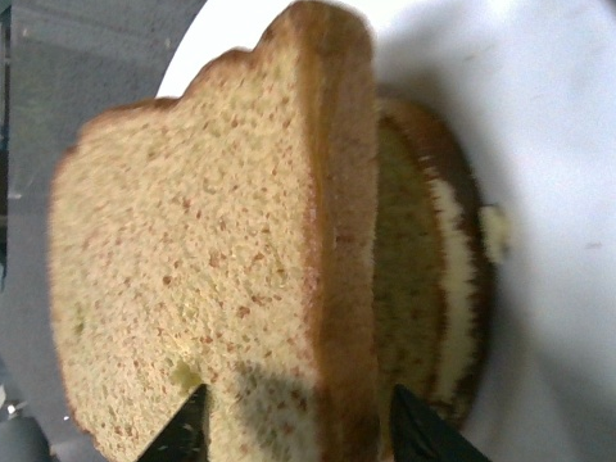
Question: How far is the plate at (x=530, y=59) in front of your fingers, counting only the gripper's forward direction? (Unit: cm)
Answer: 3.7 centimetres along the approach axis.

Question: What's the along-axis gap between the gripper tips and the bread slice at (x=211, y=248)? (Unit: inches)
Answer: About 1.1 inches, forward only.

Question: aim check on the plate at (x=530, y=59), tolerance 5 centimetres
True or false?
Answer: false

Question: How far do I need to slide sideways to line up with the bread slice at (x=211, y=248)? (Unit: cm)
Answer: 1.6 centimetres to the left or so.

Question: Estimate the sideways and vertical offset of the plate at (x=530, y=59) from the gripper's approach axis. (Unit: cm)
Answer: It's 5.0 centimetres to the right and 5.8 centimetres up.

